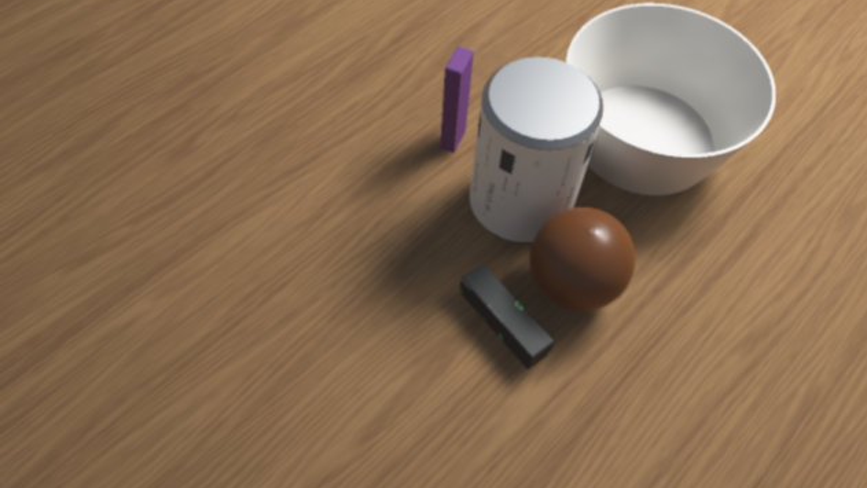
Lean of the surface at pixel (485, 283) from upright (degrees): 90 degrees
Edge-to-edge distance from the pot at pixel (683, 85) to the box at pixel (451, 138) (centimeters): 6.5cm
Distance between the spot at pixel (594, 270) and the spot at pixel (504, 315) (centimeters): 6.4cm
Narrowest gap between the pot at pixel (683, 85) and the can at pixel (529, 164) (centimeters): 0.8cm
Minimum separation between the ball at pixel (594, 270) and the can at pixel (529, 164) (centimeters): 0.4cm
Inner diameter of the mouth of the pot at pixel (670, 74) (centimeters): 14.1cm
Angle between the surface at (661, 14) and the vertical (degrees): 12 degrees
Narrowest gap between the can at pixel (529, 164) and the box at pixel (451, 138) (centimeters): 2.7cm
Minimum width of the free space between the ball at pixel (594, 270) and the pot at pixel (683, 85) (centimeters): 4.7cm
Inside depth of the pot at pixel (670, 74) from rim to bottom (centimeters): 6.6cm
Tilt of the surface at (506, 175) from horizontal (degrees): 90 degrees
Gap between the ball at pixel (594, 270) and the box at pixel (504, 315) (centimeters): 1.5cm
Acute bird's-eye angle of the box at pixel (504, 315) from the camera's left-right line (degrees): 53 degrees
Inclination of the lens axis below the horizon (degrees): 58 degrees
